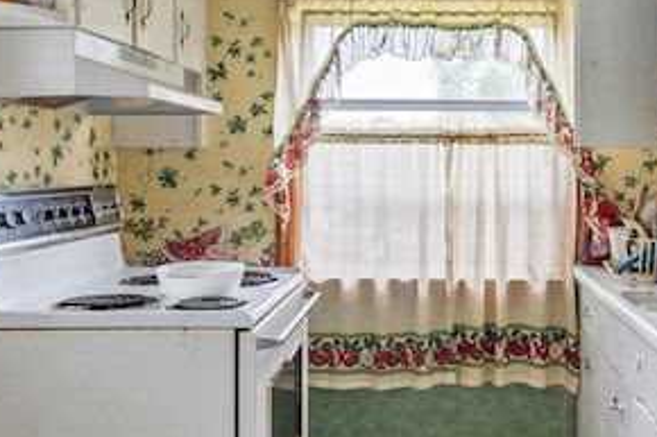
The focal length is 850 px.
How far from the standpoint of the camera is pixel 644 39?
9.22 ft

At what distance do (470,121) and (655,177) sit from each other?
720mm

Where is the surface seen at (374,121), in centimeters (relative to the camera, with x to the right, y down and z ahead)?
(18, -36, 315)

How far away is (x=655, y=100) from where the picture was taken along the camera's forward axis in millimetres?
2820

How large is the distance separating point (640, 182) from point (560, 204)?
12.4 inches

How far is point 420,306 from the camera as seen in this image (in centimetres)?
313

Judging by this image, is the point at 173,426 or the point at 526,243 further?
the point at 526,243

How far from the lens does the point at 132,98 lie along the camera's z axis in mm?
2353

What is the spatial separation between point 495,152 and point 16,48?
1.68 metres

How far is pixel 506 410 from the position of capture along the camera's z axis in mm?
3181

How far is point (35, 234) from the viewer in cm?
231

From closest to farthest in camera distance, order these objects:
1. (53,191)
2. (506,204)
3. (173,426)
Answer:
(173,426) < (53,191) < (506,204)

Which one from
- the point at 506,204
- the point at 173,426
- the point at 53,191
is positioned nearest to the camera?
the point at 173,426

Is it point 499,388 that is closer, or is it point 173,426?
point 173,426

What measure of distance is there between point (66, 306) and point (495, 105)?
1682mm

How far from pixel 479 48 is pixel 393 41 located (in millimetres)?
318

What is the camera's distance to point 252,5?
320cm

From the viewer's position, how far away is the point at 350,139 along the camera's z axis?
3.13 metres

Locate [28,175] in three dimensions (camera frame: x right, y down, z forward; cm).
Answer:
(-87, -13, 256)

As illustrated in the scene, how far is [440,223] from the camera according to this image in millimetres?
3121

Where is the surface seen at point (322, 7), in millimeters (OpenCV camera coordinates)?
(-19, -781, 3118)

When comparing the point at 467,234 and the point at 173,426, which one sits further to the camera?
the point at 467,234

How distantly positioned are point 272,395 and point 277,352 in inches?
4.4
